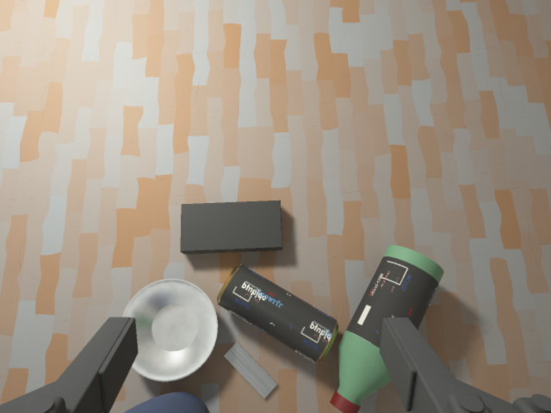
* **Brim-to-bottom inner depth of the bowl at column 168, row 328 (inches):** 1.1 inches
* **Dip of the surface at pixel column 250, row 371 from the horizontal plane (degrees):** 0°
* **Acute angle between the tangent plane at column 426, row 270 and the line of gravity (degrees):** 77°
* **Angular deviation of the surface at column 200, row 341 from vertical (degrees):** 52°
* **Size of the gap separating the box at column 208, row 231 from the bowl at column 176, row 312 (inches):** 1.3 inches
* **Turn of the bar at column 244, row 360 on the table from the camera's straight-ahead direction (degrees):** 47°
